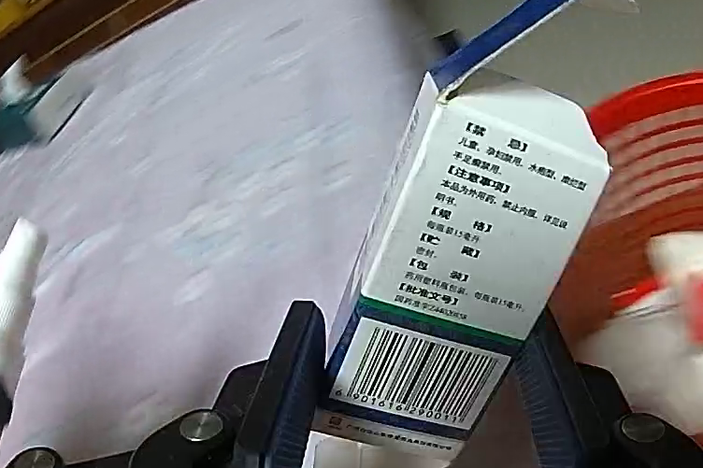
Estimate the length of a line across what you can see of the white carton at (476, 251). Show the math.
Physical size ≈ 3.5 cm
Edge pixels: (375, 214), (556, 281)
Size in pixels = √((556 − 375)² + (281 − 214)²) = 193 px
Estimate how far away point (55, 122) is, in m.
0.626
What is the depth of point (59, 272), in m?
0.399
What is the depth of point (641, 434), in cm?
7.4
